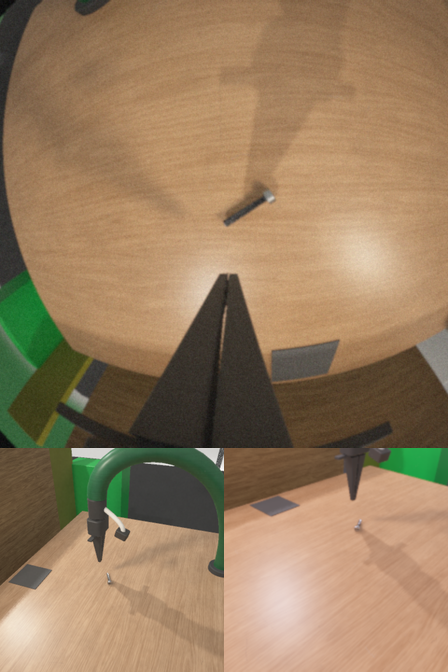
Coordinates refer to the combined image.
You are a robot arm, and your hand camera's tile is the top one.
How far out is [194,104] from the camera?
16.6cm

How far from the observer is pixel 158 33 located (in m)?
0.142

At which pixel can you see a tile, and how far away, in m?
(302, 361), 0.251 m

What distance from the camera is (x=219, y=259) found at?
0.211 metres

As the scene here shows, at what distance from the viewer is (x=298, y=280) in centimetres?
20.8

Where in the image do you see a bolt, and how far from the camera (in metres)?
(250, 207), 0.178 metres

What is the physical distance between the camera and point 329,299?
21.2cm

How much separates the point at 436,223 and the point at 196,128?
0.341 metres

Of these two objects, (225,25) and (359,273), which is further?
(359,273)

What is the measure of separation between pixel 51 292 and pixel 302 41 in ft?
1.897

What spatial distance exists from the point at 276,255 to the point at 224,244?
0.185 ft

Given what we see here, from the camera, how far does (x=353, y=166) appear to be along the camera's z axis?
16.4 centimetres

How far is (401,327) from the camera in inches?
8.60

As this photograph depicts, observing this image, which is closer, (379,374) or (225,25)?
(225,25)

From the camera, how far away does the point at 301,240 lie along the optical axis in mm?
194

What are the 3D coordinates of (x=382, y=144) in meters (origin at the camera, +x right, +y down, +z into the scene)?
(0.169, -0.087, 0.150)

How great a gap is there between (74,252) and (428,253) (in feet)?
1.742

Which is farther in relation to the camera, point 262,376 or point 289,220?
point 289,220

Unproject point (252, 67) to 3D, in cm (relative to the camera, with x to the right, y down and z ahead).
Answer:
(2.4, -15.2, 14.8)
